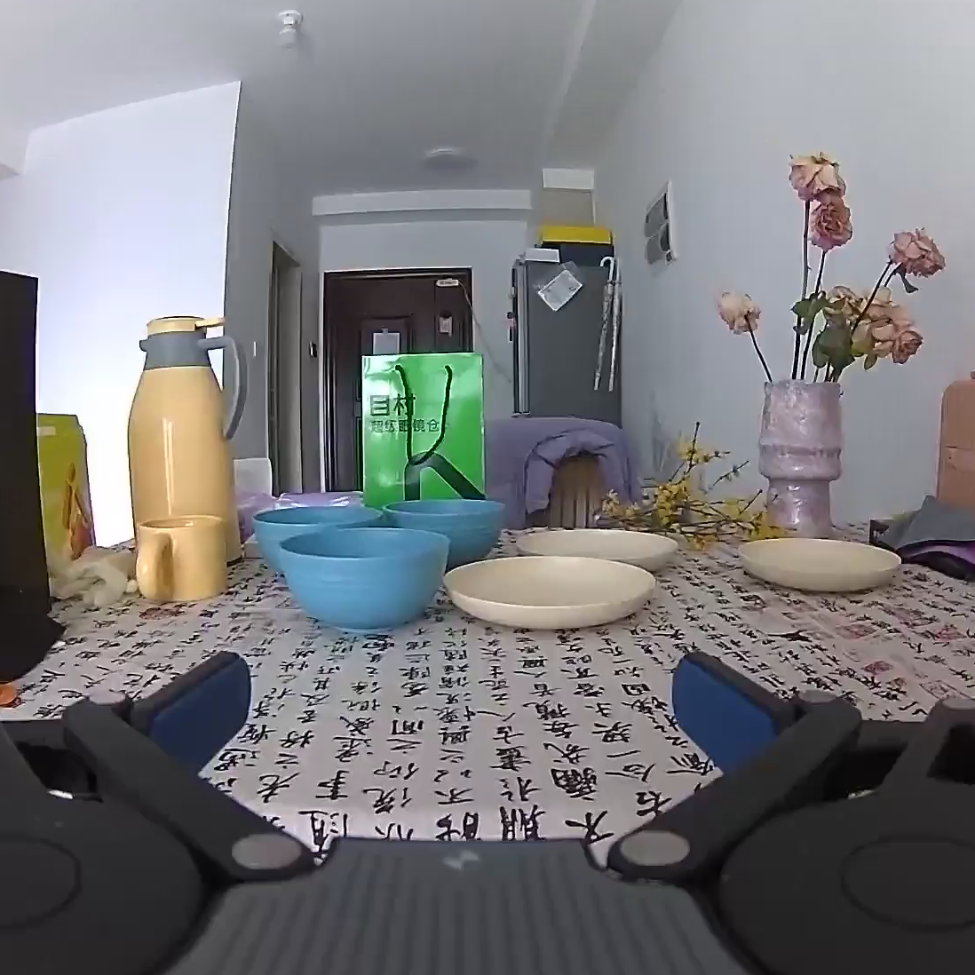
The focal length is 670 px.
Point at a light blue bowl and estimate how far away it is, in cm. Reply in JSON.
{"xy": [355, 578], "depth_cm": 51.2}
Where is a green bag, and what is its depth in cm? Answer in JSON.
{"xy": [424, 426], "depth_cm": 94.2}
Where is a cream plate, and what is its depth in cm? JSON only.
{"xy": [537, 586], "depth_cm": 68.5}
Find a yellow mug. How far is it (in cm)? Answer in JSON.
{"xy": [182, 554], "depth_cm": 63.4}
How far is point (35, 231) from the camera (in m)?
2.92
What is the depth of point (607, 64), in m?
2.64
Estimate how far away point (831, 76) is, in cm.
117.5
